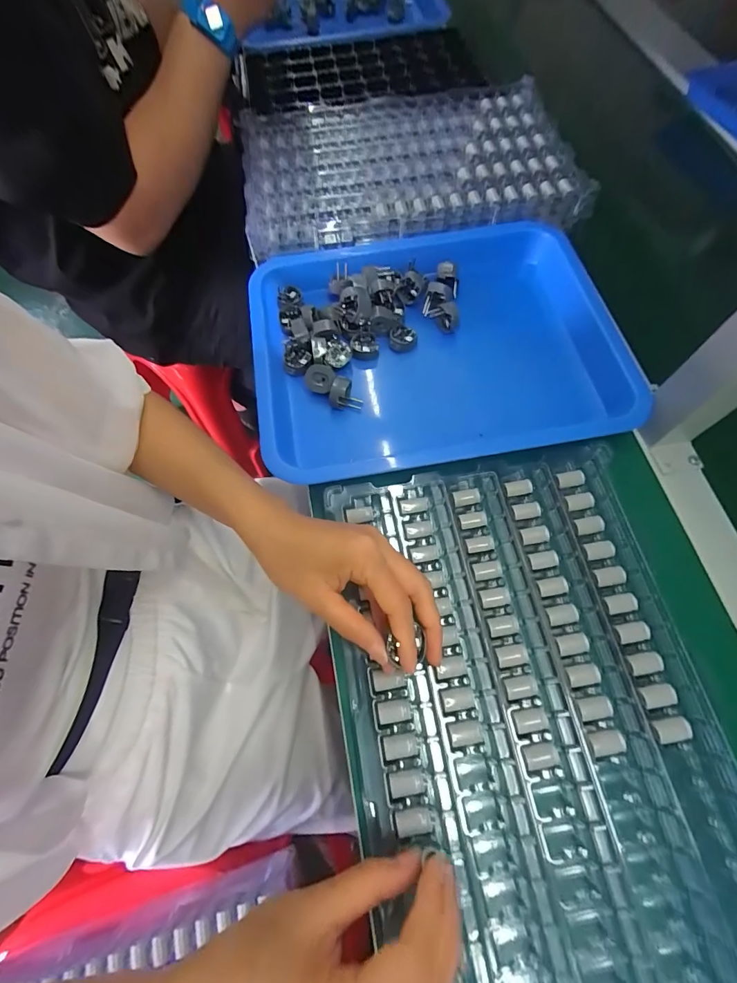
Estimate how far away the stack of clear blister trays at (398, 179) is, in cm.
47.6
